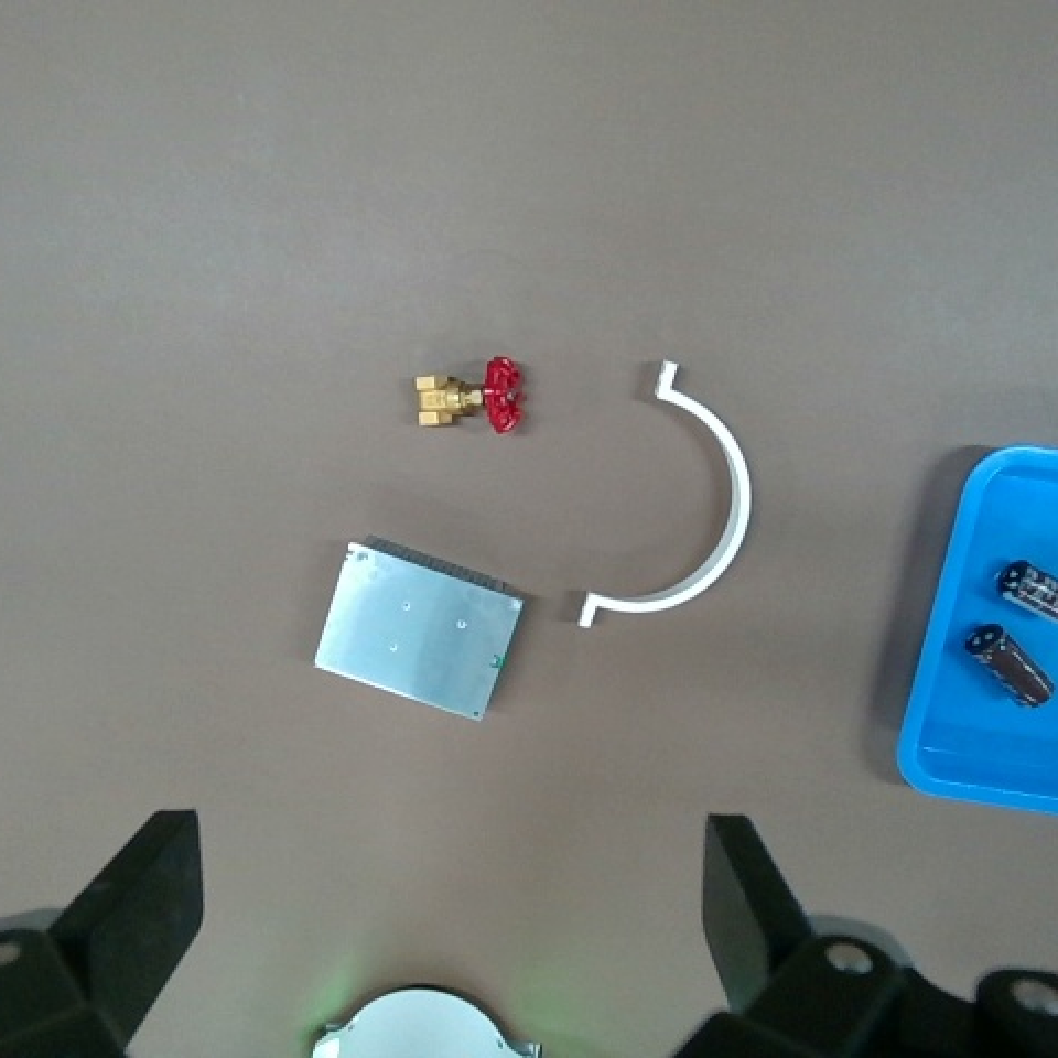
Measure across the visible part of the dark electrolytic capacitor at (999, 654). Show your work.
True span: about 7.0 cm
Endpoints: (975, 629), (1043, 701)
Span in pixels = sqrt((1043 - 975)^2 + (701 - 629)^2) = 99 px
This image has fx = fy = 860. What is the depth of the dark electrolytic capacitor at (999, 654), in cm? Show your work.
Distance from the camera = focal length * true span / span in pixels = 860 * 7.0 / 99 = 60.8 cm
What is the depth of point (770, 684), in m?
0.651
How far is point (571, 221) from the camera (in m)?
0.591
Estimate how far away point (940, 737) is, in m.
0.650
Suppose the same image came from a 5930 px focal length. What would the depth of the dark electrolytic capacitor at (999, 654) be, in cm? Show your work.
Distance from the camera = focal length * true span / span in pixels = 5930 * 7.0 / 99 = 419.3 cm
